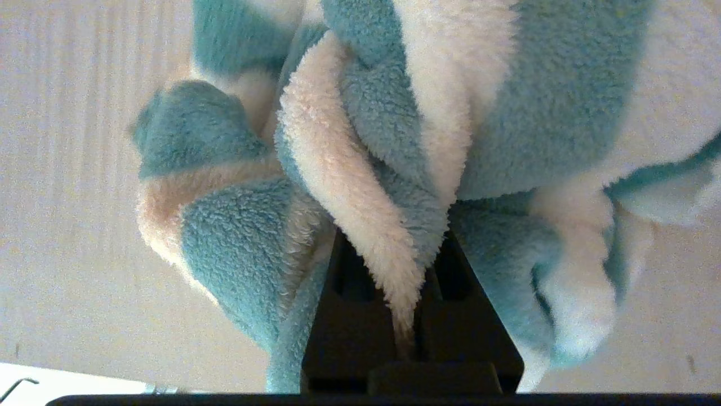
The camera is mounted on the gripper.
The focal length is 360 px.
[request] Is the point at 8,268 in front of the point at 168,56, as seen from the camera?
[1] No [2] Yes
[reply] 1
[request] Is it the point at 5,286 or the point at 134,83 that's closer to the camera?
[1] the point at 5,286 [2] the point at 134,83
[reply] 2
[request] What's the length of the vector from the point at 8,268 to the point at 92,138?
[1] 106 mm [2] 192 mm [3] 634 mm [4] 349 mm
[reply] 1
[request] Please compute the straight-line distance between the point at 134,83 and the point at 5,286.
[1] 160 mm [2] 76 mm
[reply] 1
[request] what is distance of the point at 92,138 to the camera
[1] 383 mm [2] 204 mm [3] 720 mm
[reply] 2
